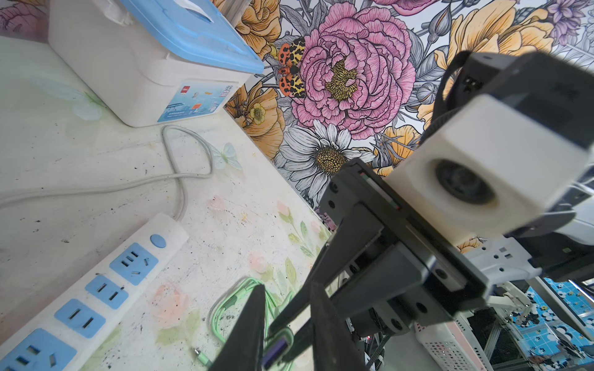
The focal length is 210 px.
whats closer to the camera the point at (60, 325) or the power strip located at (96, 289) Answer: the point at (60, 325)
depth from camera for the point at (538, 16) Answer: approximately 17.7 inches
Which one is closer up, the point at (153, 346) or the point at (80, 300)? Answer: the point at (80, 300)
